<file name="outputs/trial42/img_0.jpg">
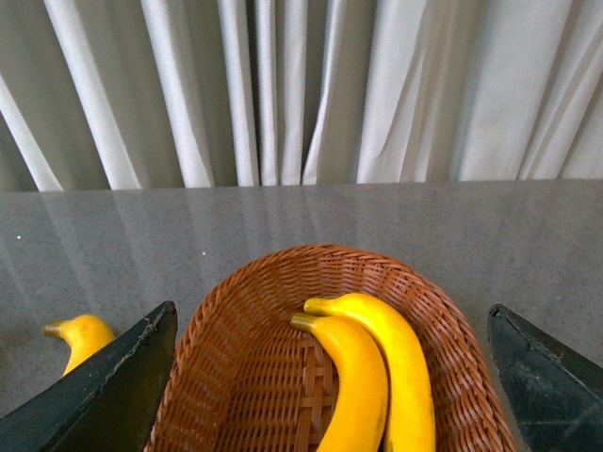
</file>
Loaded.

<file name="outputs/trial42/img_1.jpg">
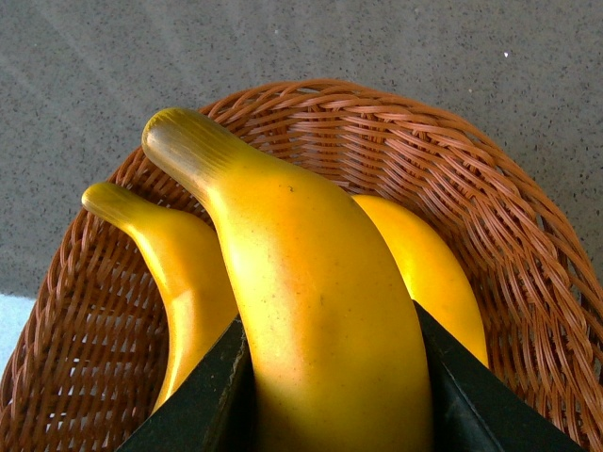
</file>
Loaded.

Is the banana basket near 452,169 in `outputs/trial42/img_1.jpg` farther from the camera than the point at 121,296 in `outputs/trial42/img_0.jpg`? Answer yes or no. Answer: No
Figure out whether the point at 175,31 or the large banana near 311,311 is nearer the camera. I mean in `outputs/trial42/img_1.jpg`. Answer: large banana near 311,311
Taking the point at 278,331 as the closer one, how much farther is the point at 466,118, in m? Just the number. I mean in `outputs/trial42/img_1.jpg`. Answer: 0.171
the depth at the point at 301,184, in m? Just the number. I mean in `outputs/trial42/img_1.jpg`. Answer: 0.081
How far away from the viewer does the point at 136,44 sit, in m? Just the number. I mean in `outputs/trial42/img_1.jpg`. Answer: 0.315
